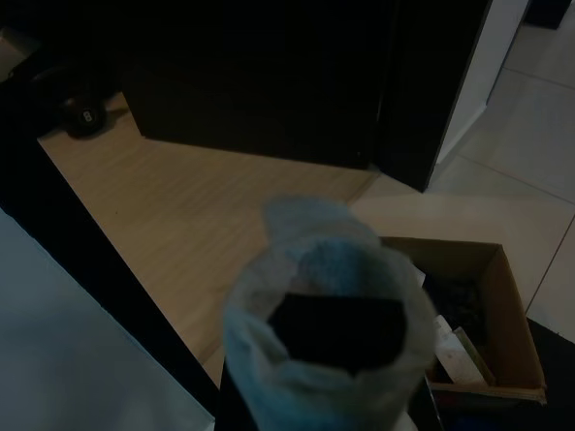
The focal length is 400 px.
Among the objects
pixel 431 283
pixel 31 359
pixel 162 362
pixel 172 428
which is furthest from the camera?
pixel 431 283

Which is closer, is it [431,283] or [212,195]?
[431,283]

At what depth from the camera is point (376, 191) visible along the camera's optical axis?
101.3cm

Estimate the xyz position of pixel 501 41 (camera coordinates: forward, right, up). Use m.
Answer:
(0.874, 0.482, 0.394)

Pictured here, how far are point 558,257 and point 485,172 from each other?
10.89 inches

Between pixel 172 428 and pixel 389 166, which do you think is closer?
pixel 172 428

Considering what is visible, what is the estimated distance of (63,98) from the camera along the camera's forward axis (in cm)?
110.3

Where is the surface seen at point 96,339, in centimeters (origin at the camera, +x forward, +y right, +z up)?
(28.5, -14.2, -9.2)

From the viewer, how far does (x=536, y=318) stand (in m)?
0.775

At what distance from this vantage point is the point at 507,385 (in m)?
0.630

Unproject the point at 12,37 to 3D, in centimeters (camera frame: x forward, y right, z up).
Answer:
(106.0, -75.4, 48.9)

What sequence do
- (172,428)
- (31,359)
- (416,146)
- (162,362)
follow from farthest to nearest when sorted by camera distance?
1. (416,146)
2. (172,428)
3. (162,362)
4. (31,359)

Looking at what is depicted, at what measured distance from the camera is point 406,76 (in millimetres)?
832

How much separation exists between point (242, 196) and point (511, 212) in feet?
2.215

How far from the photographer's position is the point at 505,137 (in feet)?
3.635

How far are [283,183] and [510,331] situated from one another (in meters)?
0.628

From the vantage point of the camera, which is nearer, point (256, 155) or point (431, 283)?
point (431, 283)

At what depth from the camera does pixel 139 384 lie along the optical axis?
0.361 metres

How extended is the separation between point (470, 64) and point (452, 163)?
348 millimetres

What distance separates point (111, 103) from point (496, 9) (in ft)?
3.715

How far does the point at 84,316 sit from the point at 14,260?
76 millimetres

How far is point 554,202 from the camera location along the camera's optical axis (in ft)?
3.145

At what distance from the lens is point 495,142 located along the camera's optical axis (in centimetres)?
109.7
